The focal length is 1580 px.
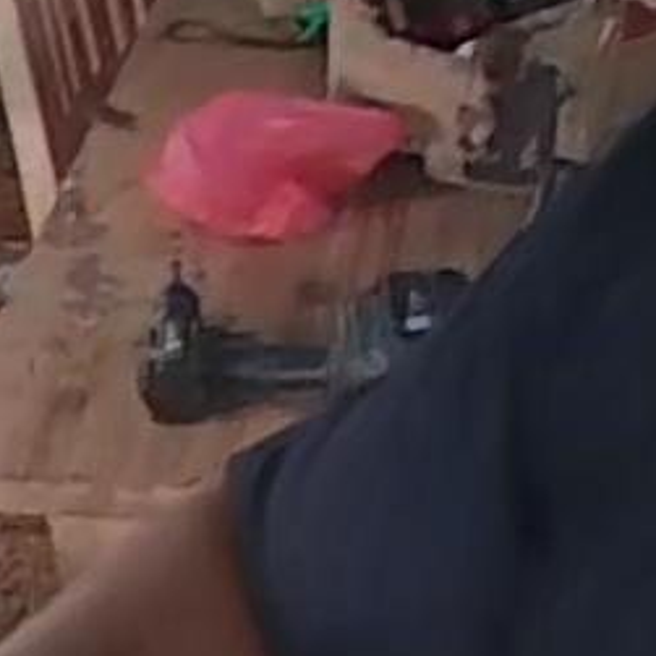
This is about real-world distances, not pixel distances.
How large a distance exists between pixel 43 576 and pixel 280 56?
2.695ft

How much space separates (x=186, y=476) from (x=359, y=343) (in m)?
0.17

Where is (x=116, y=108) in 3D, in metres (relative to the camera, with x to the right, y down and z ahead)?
(-0.239, -0.248, 1.784)

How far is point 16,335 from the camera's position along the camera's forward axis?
138.3 cm

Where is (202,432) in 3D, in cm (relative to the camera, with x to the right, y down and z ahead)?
(-10.0, 8.3, 125.7)

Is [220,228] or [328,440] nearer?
[328,440]

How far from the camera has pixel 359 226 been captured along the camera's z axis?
1530 millimetres

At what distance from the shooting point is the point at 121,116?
5.793 ft

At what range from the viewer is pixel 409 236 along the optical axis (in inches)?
60.45

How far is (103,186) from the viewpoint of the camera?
1.65 metres

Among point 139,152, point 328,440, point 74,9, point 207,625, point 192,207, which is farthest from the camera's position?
point 74,9

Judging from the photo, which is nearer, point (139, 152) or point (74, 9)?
point (139, 152)

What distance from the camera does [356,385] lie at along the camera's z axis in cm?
127.3

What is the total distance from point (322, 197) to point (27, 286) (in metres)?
0.30

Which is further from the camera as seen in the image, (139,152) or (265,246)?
(139,152)

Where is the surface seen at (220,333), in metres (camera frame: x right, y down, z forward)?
(-0.089, 0.004, 1.310)

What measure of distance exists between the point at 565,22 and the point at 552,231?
0.31 m

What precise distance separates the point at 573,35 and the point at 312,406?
1.538 feet

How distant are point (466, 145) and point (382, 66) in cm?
11.0

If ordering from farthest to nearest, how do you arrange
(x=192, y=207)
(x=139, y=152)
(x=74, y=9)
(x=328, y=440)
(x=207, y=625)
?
(x=74, y=9) > (x=139, y=152) > (x=192, y=207) > (x=328, y=440) > (x=207, y=625)

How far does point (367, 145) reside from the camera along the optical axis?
1.54 m

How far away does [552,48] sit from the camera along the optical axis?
1.50 m

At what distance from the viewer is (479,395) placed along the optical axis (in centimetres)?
126.6
